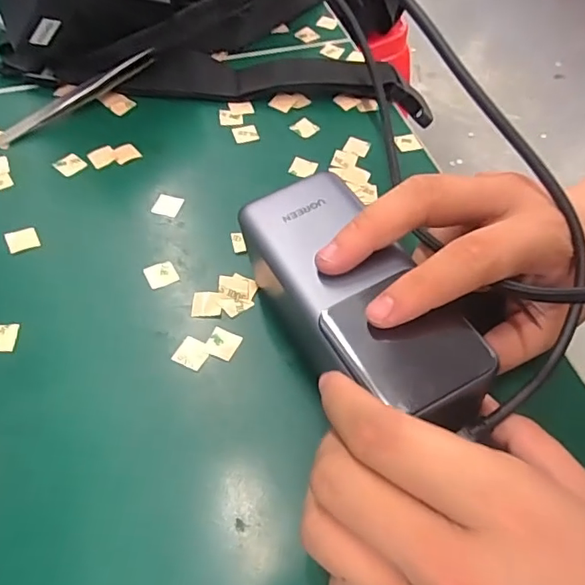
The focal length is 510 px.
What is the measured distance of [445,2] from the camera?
2090mm

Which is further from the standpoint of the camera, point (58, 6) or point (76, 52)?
point (76, 52)

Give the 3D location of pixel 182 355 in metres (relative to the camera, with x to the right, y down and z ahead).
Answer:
(-0.053, 0.032, 0.248)

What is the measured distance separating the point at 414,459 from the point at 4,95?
0.372 meters

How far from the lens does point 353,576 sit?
14.9cm

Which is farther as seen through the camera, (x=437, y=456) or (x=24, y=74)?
(x=24, y=74)

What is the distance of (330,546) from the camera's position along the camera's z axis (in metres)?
0.153

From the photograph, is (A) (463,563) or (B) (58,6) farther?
(B) (58,6)

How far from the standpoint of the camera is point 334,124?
1.189 feet

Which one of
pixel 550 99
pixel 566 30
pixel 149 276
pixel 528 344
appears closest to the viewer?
pixel 528 344

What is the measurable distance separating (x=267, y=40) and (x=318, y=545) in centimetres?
37.8

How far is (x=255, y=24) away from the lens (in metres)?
0.412

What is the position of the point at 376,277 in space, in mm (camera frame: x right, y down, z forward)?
(35, -5, 211)

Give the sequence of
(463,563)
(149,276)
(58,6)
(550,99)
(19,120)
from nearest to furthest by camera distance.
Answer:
(463,563), (149,276), (58,6), (19,120), (550,99)

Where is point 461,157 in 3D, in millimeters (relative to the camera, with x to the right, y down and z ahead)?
(492, -380, 1502)

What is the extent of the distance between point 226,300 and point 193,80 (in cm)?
18.1

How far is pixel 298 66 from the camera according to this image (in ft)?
1.260

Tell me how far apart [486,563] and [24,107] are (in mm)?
386

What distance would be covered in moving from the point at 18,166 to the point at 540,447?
0.327 metres

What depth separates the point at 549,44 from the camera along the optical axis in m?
1.894

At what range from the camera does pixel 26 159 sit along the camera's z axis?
334mm

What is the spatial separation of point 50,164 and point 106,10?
0.317ft

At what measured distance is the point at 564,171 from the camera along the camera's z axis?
148.3 centimetres
